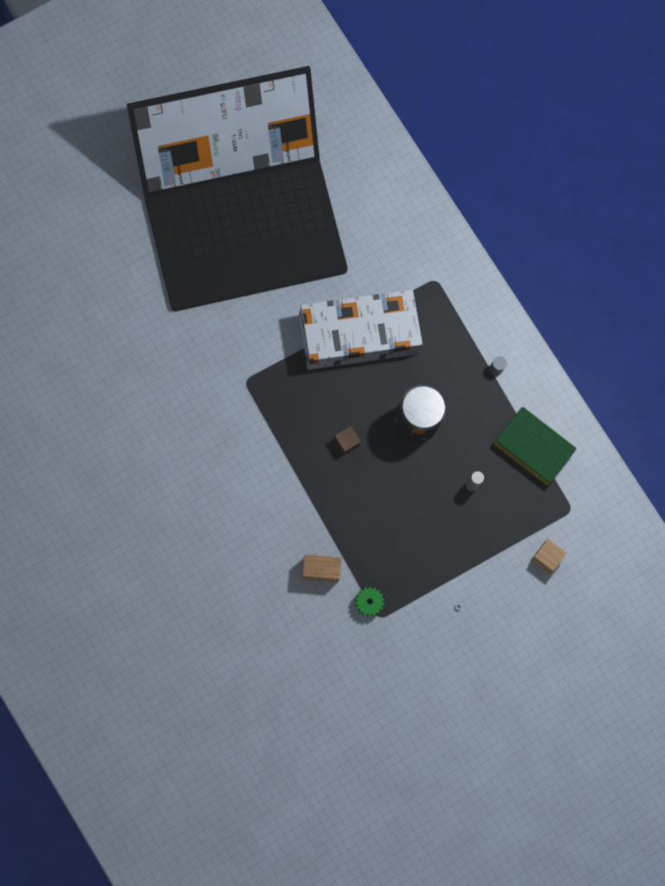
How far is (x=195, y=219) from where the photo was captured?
304.4cm

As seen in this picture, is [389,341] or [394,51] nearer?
[389,341]

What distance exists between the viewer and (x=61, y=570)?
9.601ft

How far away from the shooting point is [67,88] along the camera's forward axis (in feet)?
10.12

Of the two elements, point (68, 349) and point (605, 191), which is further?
point (605, 191)

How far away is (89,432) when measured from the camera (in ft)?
9.76

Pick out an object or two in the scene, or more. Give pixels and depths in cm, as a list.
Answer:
- block (548, 556): 294.7 cm
- laptop (236, 189): 305.8 cm

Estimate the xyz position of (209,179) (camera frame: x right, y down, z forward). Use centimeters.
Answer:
(-20.3, -43.8, 305.2)

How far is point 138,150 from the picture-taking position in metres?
2.98

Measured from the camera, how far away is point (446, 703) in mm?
2928

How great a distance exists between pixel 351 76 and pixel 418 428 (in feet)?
2.13

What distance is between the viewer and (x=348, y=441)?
2967mm

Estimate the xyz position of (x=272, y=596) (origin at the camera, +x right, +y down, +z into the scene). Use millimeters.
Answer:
(-96, 246, 2942)

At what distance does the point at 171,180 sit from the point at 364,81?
37.9 cm

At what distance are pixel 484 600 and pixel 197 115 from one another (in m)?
0.91

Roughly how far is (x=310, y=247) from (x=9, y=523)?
0.67 meters

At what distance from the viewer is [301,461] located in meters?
2.99

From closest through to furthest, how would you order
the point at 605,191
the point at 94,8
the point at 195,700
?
the point at 195,700 → the point at 94,8 → the point at 605,191
